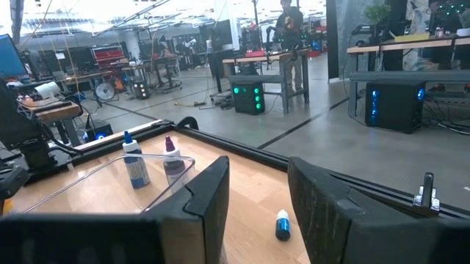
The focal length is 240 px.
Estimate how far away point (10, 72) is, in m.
2.836
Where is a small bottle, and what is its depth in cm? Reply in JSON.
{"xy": [283, 224], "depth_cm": 30.8}
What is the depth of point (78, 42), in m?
4.427
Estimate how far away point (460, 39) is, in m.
1.891
